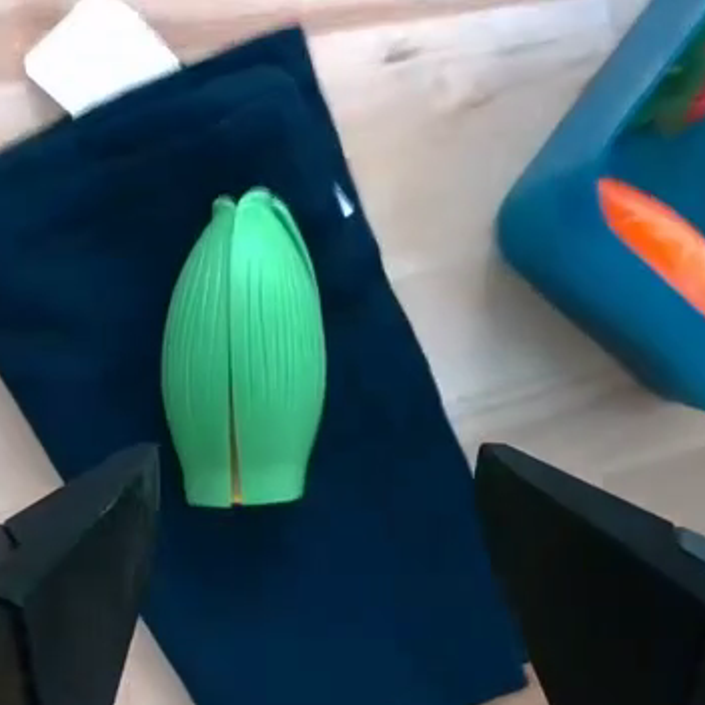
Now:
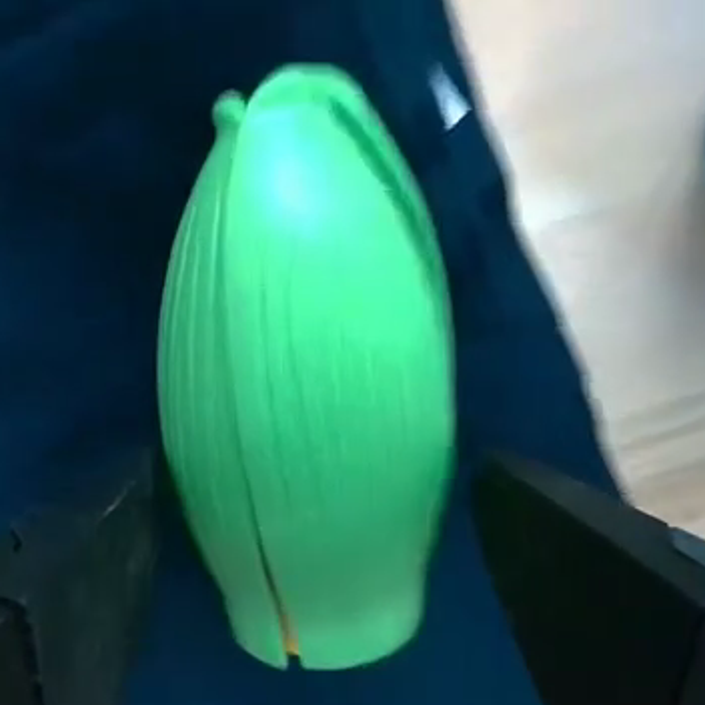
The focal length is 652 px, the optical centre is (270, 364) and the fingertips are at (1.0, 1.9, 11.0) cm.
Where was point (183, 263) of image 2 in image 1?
[188, 280]
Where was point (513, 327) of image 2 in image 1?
[384, 329]
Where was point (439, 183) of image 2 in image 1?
[337, 249]
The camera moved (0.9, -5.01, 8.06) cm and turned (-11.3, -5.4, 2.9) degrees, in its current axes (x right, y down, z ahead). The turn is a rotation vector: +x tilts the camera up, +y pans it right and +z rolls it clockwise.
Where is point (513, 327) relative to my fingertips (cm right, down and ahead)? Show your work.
Match in image 1: (384, 329)
Lens distortion: small
Corrected for the turn = (384, 329) rotated by (11.3, 5.4, -2.9) degrees = (448, 187)
Disparity in y = 187 − 327 = -140 px
Pixels from centre = 187 − 364 = -177 px
Depth = (focal length × move down − pixels from centre × move ahead) / disparity = (652 × (-5.01) − (-177) × 8.06) / (-140) = (-3266.52 − (-1426.62)) / (-140) = -1839.9 / (-140) = 13.1 cm
Right of the camera = (x − centre x) × depth / focal length = (513 − 270) × 13.1 / 652 = 4.9 cm
Down from the camera = (y − centre y) × depth / focal length = (327 − 364) × 13.1 / 652 = -0.7 cm
Offset = (right, down, depth) − fingertips = (4.9, -0.7, 13.1) − (1.0, 1.9, 11.0) = (3.9, -2.6, 2.1) cm
Between the fingers? no
